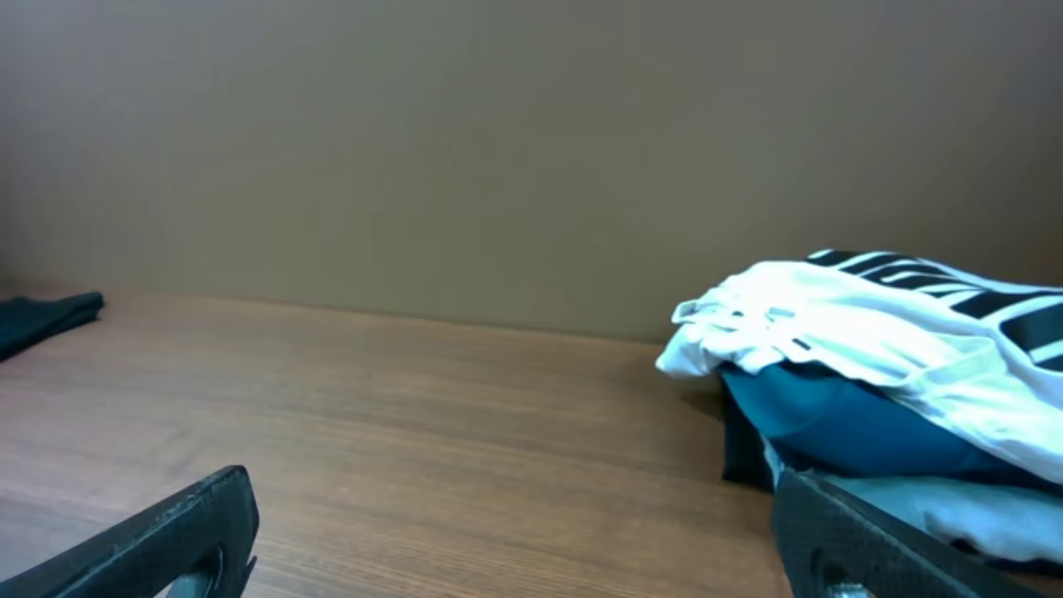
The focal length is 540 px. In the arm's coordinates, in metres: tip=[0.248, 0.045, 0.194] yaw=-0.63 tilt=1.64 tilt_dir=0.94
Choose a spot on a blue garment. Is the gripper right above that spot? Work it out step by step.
Blue garment: pixel (839, 431)
Spot straight below the gripper: below the image
Gap right in the image ≈ 0.184 m
Gap up in the image ≈ 0.195 m
Image right, in the arm's axes = (cos(yaw), sin(yaw)) = (cos(-0.63), sin(-0.63)) = (0.808, -0.589)
Image up, in the arm's axes = (-sin(yaw), cos(yaw)) = (0.589, 0.808)
Move = gap right × image right + gap up × image up = 0.184 × (0.808, -0.589) + 0.195 × (0.589, 0.808) = (0.264, 0.049) m
Goal = tip + move = (0.248, 0.045) + (0.264, 0.049) = (0.512, 0.094) m
Distance to move = √(0.264² + 0.049²) = 0.269 m
Lined up (within 0.02 m)? 0.269 ≥ 0.02, so no
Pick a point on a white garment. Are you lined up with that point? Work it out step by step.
White garment: pixel (799, 313)
Spot straight below the gripper: below the image
Gap right in the image ≈ 0.203 m
Gap up in the image ≈ 0.300 m
Image right, in the arm's axes = (cos(yaw), sin(yaw)) = (cos(-0.63), sin(-0.63)) = (0.808, -0.589)
Image up, in the arm's axes = (-sin(yaw), cos(yaw)) = (0.589, 0.808)
Move = gap right × image right + gap up × image up = 0.203 × (0.808, -0.589) + 0.300 × (0.589, 0.808) = (0.341, 0.123) m
Goal = tip + move = (0.248, 0.045) + (0.341, 0.123) = (0.589, 0.168) m
Distance to move = √(0.341² + 0.123²) = 0.363 m
Lined up (within 0.02 m)? 0.363 ≥ 0.02, so no
